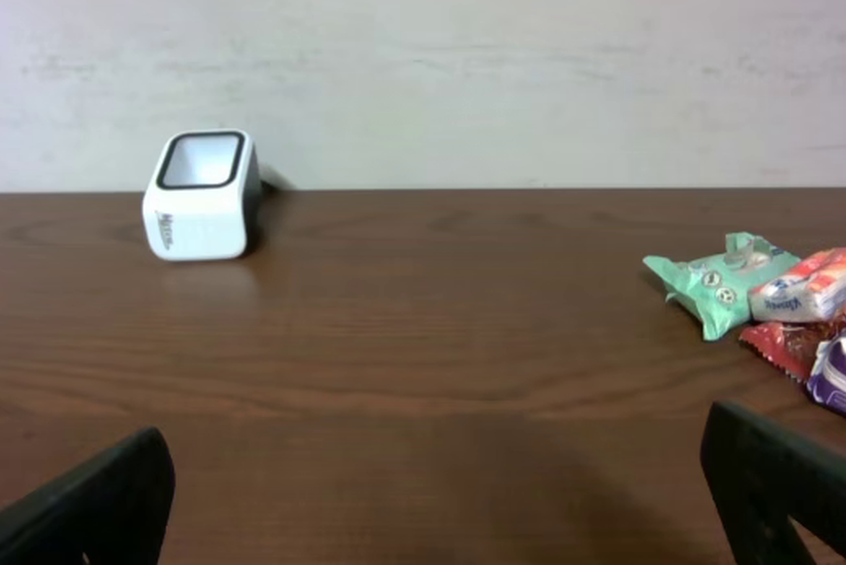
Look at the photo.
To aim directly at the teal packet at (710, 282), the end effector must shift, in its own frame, down.
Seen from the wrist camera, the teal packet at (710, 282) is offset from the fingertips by 0.208 m to the right.
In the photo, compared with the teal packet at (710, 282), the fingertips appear lower.
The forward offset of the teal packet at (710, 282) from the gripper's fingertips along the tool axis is 0.273 m.
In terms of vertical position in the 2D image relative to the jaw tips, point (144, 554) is further down.
